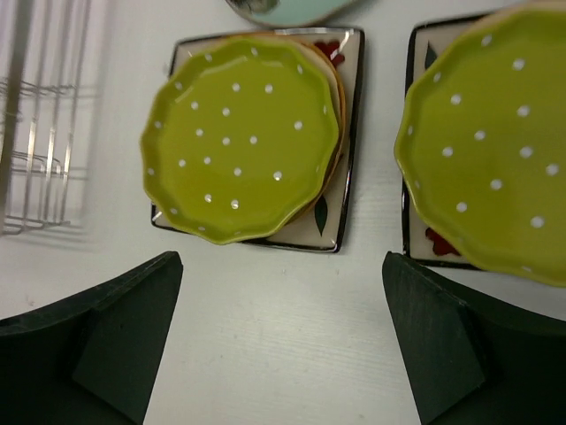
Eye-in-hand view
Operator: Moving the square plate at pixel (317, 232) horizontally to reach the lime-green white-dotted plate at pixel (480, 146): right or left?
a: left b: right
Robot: b
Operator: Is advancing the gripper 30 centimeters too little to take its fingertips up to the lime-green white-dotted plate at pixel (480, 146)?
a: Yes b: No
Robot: b
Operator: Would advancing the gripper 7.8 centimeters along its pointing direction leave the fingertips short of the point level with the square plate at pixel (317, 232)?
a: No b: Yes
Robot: b
